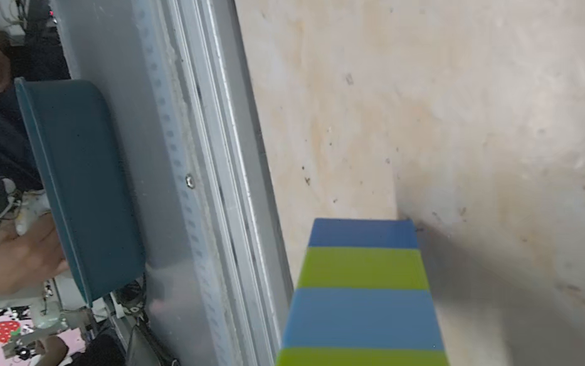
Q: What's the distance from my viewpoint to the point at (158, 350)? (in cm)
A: Approximately 57.5 centimeters.
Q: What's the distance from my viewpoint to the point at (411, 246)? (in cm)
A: Approximately 11.3 centimeters.
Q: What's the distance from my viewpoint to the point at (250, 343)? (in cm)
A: Approximately 31.4 centimeters.
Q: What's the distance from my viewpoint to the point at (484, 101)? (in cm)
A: Approximately 9.9 centimeters.
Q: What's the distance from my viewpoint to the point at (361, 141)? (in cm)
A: Approximately 14.7 centimeters.
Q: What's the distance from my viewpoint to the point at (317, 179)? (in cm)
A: Approximately 18.1 centimeters.
